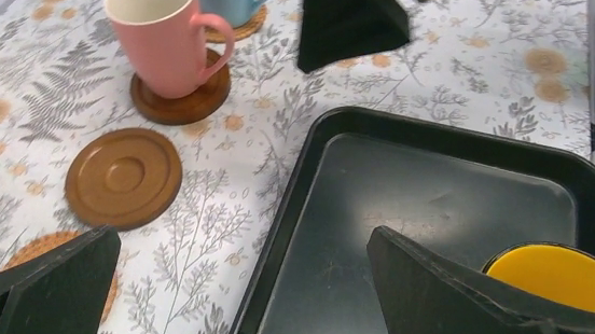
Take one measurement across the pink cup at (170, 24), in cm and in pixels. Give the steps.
True size ≈ 8.2 cm
Opposite edges: (128, 58), (198, 3)
Size in the image = sqrt((198 - 128)^2 + (58 - 3)^2) = 89 px
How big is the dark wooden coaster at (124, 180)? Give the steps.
True size ≈ 10.7 cm
Opposite edges: (70, 206), (177, 153)
Size in the image = sqrt((177 - 70)^2 + (206 - 153)^2) = 119 px
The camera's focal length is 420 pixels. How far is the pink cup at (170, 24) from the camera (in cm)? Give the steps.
Depth = focal length * true size / size in the image = 420 * 8.2 / 89 = 38.7 cm
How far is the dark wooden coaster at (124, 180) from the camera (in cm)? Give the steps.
Depth = focal length * true size / size in the image = 420 * 10.7 / 119 = 37.8 cm
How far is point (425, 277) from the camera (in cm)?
10.3
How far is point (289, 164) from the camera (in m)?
0.389
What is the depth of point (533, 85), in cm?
40.9
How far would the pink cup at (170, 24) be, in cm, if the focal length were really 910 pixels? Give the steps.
Depth = focal length * true size / size in the image = 910 * 8.2 / 89 = 83.8 cm
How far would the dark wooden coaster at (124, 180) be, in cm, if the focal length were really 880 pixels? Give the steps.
Depth = focal length * true size / size in the image = 880 * 10.7 / 119 = 79.1 cm
